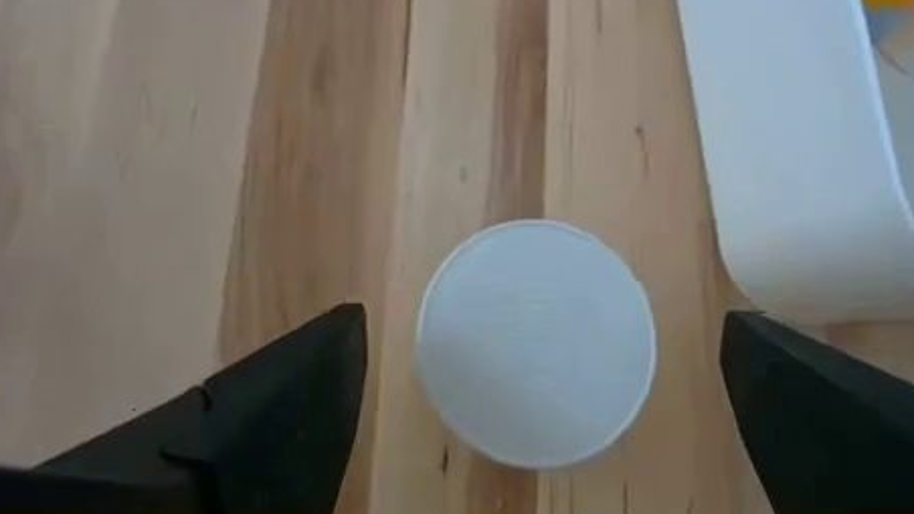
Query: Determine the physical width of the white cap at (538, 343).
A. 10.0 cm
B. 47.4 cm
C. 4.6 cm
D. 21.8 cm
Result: C. 4.6 cm
